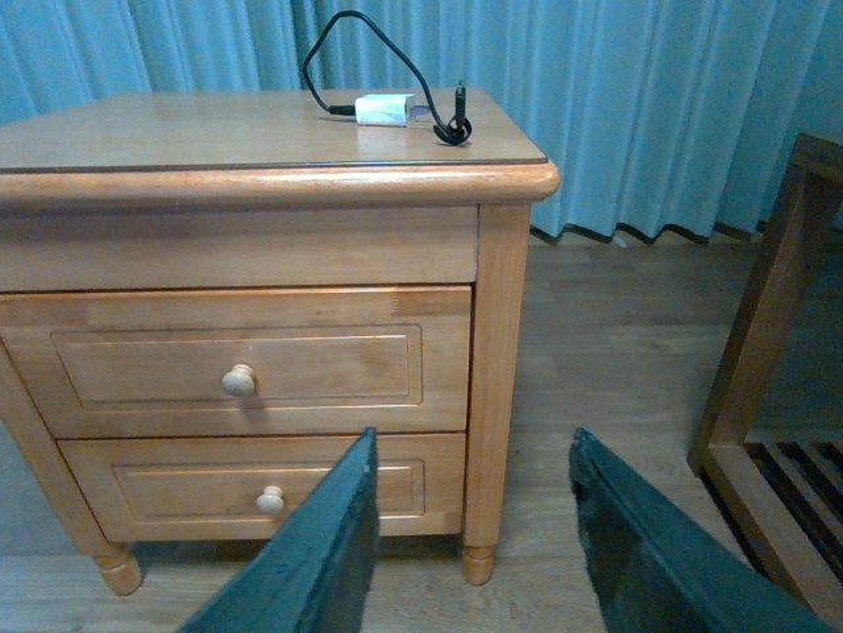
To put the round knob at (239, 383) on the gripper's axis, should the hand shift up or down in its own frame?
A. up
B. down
B
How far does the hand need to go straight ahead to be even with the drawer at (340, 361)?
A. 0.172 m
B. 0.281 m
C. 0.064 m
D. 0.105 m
B
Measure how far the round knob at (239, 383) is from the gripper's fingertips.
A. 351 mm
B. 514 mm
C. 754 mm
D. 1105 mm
A
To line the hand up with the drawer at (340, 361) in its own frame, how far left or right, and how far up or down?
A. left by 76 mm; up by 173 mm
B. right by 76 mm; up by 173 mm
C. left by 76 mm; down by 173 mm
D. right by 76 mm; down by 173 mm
C
